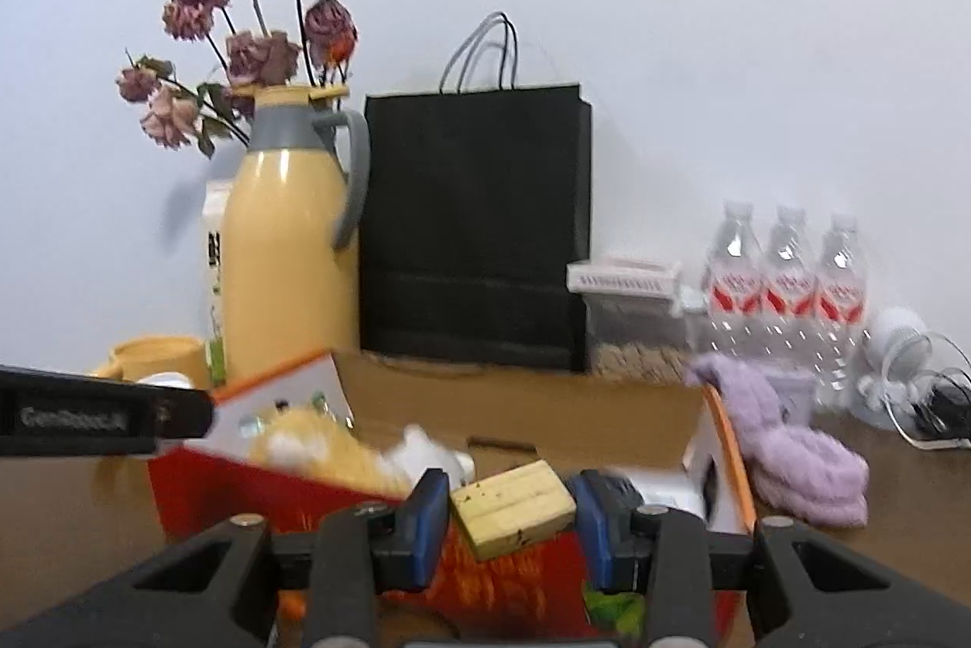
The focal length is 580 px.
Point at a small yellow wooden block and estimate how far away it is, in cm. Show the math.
Location: (512, 510)
Edges: (462, 529), (567, 490)
Size in pixels = sqrt((567 - 462)**2 + (529 - 490)**2) = 112 px
Actual size ~ 2.5 cm
Depth = focal length * actual size / size in pixels = 580 * 2.5 / 112 = 12.9 cm
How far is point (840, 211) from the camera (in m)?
0.569
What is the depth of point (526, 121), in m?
0.536
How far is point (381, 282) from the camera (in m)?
0.616
